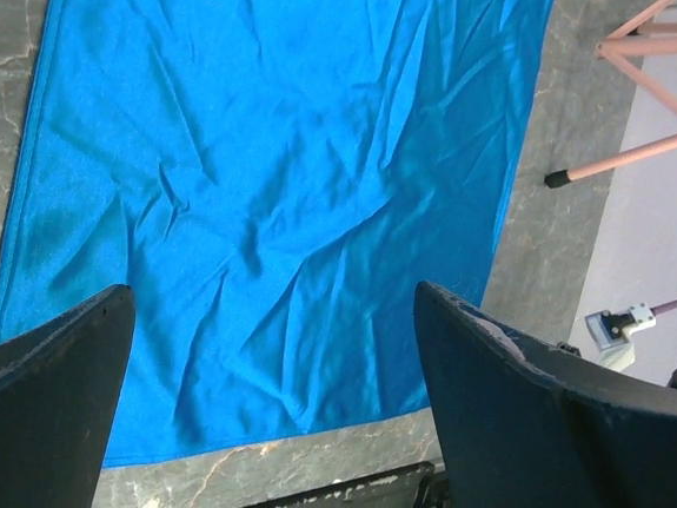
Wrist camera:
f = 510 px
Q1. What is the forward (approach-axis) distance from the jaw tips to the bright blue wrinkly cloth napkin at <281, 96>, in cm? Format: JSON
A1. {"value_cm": 19.3}

